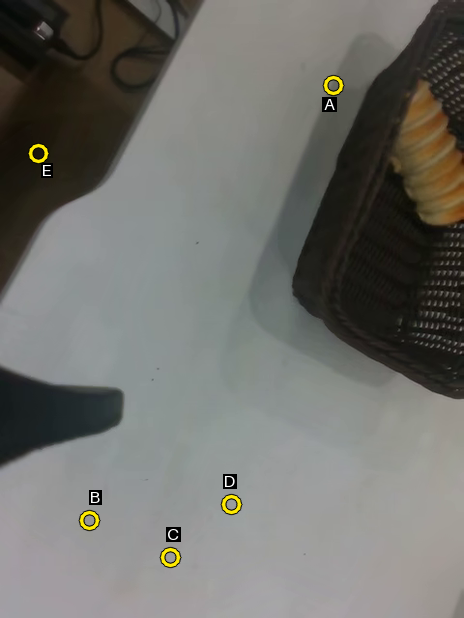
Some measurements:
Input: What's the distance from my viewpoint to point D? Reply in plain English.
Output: About 19.8 inches.
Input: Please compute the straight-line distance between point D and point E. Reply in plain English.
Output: Somewhere around 39.9 inches.
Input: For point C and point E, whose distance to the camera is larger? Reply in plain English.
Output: The farther one is point E.
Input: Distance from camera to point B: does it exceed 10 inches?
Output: yes
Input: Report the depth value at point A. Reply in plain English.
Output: Depth: 21.3 inches.
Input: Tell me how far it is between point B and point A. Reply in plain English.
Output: The distance is about 16.7 inches.
